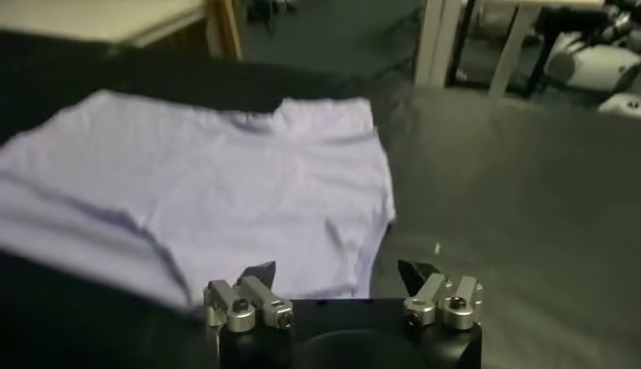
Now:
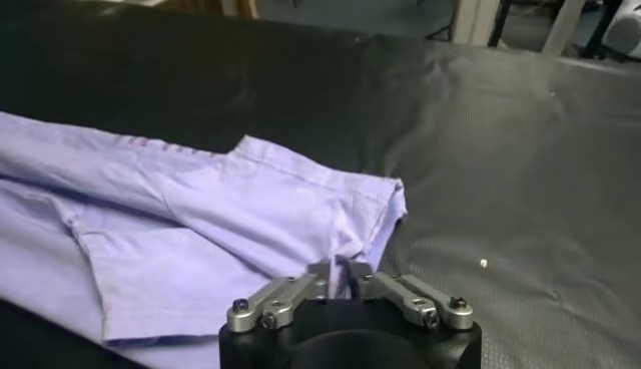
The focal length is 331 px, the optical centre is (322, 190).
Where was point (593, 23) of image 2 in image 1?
[535, 56]
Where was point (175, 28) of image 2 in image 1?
[176, 69]
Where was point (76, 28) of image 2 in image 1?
[83, 68]
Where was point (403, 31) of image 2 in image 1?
[371, 61]
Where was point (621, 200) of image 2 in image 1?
[535, 204]
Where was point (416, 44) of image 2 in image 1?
[384, 85]
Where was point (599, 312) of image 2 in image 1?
[516, 281]
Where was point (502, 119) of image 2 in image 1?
[452, 147]
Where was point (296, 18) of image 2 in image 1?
[271, 48]
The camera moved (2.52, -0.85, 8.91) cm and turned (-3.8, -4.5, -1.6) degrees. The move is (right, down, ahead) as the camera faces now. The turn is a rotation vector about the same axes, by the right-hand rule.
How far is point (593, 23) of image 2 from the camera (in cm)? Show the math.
Same point in image 1: (535, 56)
Lens distortion: small
With the camera's turn undone = (535, 56) rotated by (3.8, 4.5, 1.6) degrees = (586, 28)
Disparity in x = 586 - 593 = -7 px, too small to triangulate
Depth by eye ≈ 242.1 cm
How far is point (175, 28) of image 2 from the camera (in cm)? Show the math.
Same point in image 1: (176, 69)
Lens distortion: small
With the camera's turn undone = (176, 69) rotated by (3.8, 4.5, 1.6) degrees = (206, 44)
Disparity in x = 206 - 175 = 31 px
Pixels from centre = 206 - 322 = -116 px
Depth = (focal length × move right - pixels from centre × move ahead) / disparity = (331 × 2.52 - (-116) × 8.91) / 31 = (834.12 - (-1033.56)) / 31 = 1867.68 / 31 = 60.2 cm
